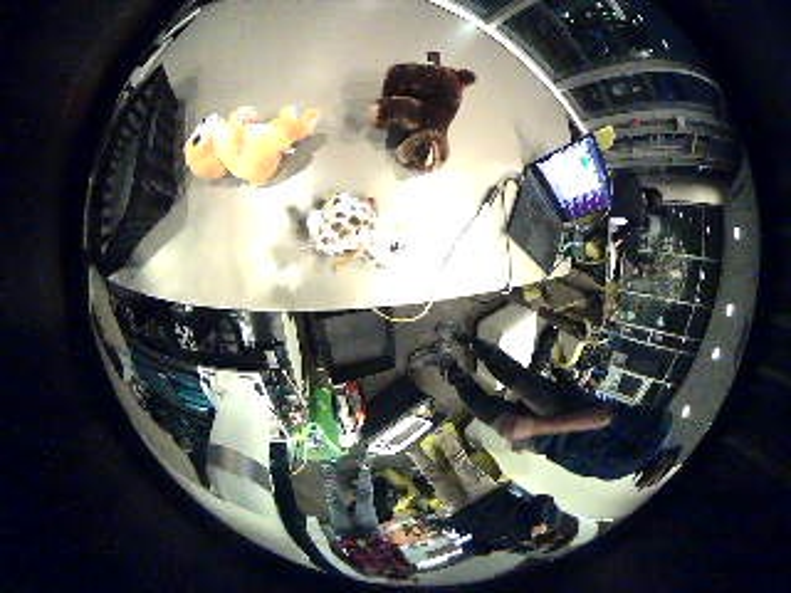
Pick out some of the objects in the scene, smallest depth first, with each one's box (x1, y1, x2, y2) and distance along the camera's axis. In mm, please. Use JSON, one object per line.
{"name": "white brown spotted plush", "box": [307, 193, 378, 259], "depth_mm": 230}
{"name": "dark brown plush toy", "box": [373, 54, 477, 170], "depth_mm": 244}
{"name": "laptop", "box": [507, 136, 611, 274], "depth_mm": 573}
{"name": "black office chair", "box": [307, 309, 396, 383], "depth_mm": 943}

